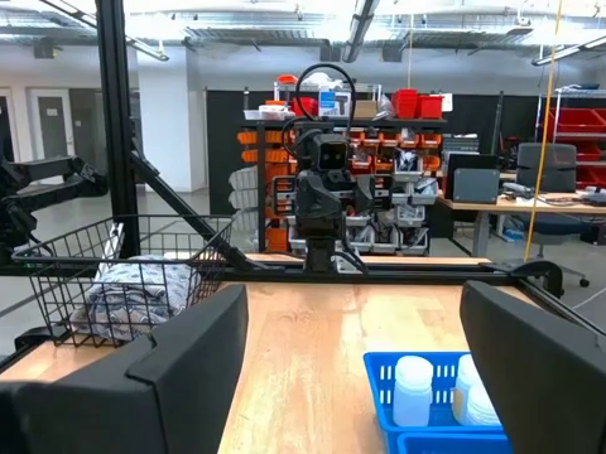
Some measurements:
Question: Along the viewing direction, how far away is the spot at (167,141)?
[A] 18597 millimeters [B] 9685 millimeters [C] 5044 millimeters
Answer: C

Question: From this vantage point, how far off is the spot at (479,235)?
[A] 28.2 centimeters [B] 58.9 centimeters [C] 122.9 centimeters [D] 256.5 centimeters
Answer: D

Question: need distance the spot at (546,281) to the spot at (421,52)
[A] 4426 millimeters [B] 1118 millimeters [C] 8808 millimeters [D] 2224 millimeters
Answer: A

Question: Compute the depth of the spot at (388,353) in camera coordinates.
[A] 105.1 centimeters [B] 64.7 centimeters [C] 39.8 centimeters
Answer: C

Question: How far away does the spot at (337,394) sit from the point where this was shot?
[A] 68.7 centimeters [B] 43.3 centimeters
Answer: B

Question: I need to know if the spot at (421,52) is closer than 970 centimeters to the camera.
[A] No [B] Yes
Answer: B

